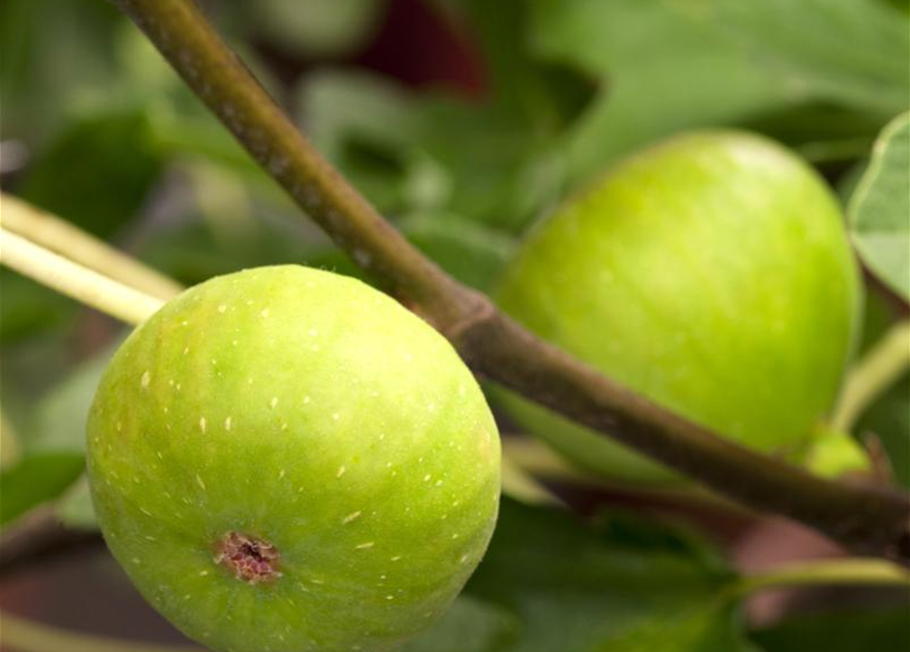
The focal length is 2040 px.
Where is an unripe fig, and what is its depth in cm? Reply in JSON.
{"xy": [696, 293], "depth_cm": 24.8}
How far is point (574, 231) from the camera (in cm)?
25.2
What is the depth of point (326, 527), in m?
0.20
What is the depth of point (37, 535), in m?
0.29
